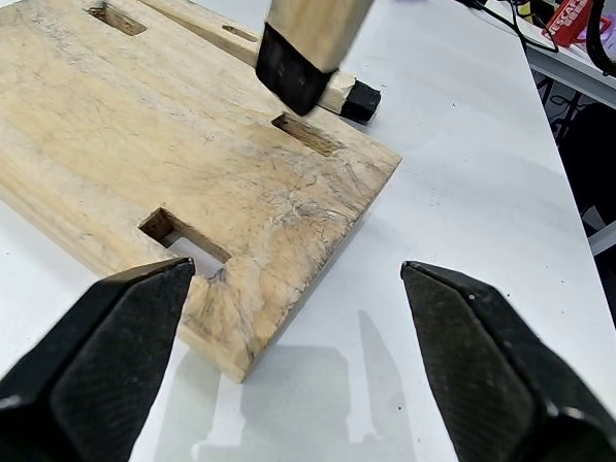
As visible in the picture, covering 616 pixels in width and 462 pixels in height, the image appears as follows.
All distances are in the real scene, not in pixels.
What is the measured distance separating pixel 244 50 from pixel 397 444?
263mm

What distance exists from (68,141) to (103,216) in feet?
0.135

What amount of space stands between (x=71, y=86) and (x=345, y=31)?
126 mm

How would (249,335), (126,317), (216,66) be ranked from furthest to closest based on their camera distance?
(216,66) → (249,335) → (126,317)

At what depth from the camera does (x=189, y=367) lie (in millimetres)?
124

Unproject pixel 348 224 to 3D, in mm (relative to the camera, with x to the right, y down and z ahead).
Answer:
(18, -3, 138)

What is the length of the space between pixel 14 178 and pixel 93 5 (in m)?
0.137

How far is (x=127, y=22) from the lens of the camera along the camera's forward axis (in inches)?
7.83

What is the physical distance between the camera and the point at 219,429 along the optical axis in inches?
4.46

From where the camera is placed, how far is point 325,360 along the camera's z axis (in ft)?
0.460

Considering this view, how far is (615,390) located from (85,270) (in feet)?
0.913

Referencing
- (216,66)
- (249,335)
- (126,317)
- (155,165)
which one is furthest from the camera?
(216,66)

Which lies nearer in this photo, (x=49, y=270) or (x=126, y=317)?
(x=126, y=317)

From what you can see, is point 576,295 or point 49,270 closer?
point 49,270

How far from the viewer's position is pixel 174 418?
4.41 inches

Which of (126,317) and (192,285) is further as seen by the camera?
(192,285)

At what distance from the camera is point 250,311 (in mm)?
105

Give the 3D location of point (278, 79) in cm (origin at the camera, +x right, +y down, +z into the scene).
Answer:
(-1.4, -7.0, 15.0)

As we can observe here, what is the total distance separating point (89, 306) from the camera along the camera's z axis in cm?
6.1

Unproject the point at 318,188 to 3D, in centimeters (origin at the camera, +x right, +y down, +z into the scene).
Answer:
(0.5, -2.0, 14.7)

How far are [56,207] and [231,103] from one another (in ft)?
0.308

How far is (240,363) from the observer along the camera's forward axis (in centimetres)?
9.7

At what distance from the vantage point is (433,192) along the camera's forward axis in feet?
0.791
